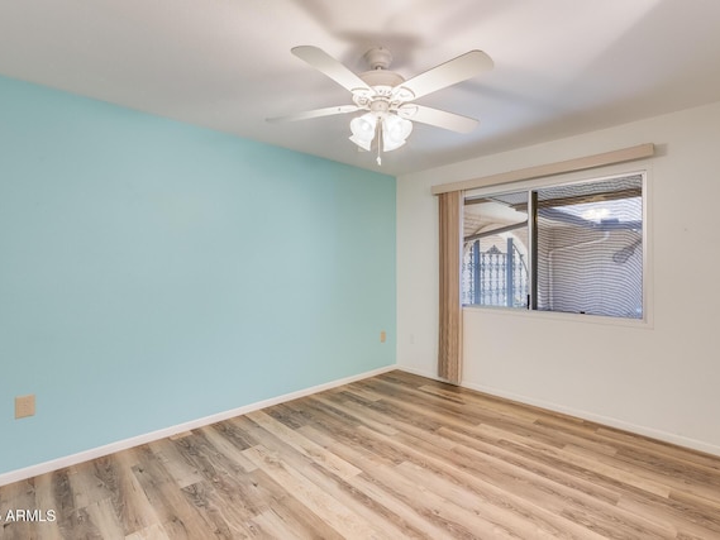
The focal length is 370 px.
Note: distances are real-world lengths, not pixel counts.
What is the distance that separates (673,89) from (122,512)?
3.81 meters

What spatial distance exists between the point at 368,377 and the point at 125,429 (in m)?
2.24

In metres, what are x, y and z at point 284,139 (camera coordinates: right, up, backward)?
(-0.63, 1.08, -3.08)

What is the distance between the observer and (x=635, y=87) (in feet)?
6.97

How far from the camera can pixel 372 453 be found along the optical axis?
7.92 feet

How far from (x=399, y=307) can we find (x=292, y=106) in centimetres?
260

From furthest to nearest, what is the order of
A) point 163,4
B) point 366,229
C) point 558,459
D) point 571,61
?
point 366,229
point 558,459
point 571,61
point 163,4

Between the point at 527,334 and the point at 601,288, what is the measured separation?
710 mm

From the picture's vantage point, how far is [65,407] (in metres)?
2.30

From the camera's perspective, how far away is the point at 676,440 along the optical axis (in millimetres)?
2465

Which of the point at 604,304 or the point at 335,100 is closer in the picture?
the point at 335,100

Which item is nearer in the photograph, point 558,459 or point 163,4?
point 163,4

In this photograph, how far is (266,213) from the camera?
3.21 meters

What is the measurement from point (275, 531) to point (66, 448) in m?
1.51

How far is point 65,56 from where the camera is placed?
75.6 inches

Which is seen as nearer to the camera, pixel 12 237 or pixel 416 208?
pixel 12 237

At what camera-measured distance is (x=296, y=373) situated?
11.3 feet

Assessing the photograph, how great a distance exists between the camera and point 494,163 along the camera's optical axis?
11.2 ft

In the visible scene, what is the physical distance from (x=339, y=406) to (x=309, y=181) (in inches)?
81.3

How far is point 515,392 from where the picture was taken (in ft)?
10.8

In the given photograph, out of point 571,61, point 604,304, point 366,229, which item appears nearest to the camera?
point 571,61

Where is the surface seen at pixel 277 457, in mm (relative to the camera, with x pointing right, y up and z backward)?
(-524, -1200, -2384)

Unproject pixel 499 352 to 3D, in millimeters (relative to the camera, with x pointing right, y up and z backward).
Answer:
(1309, -771, -3425)
